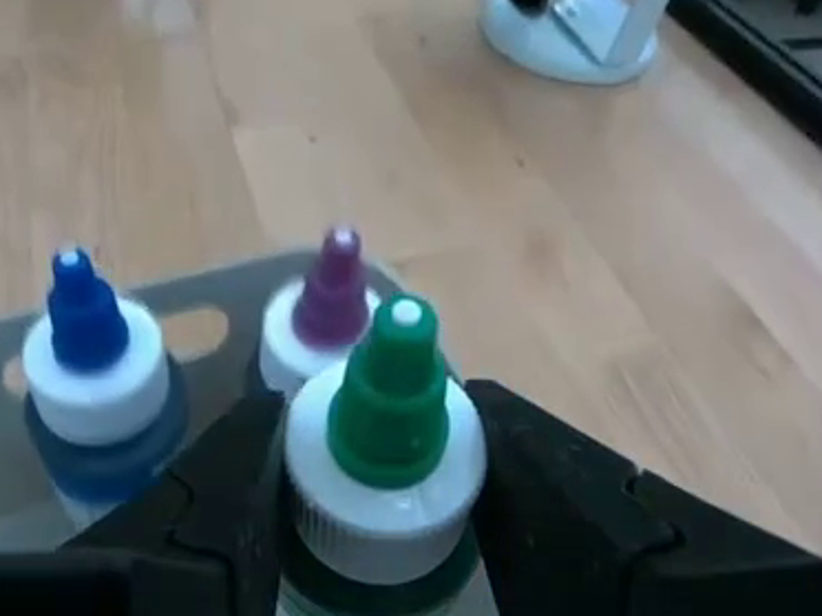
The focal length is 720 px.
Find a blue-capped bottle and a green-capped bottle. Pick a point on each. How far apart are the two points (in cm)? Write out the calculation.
Blue-capped bottle: at (85, 354), depth ≈ 13.2 cm
Green-capped bottle: at (385, 444), depth ≈ 8.3 cm
Gap across the image ≈ 5.0 cm
Depth gap = 13.2 − 8.3 = 4.9 cm
Straight-line distance = √(gap across the image² + depth gap²) = √(5.0² + 4.9²) = 7.0 cm
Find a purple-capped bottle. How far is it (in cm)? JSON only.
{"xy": [330, 305], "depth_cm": 13.4}
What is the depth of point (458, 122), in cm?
36.6
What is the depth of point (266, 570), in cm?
7.7
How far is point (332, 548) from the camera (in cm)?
8.9
